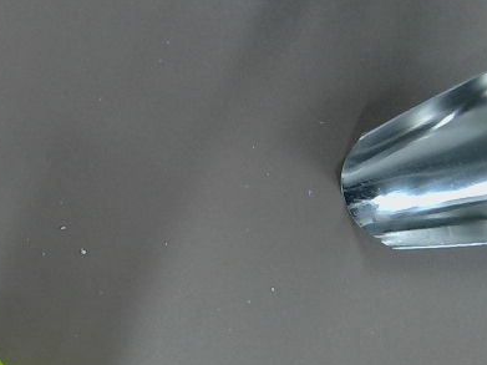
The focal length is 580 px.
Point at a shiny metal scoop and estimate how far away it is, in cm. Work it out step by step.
Pixel: (461, 172)
Edge pixels: (448, 91), (459, 246)
Size in pixels = sqrt((459 - 448)^2 + (246 - 91)^2) = 155 px
Actual size: about 9.0 cm
Distance from the camera = focal length * actual size / size in pixels = 580 * 9.0 / 155 = 33.7 cm
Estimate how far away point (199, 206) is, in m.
0.352
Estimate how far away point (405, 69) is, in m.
0.346
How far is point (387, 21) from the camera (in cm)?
34.7
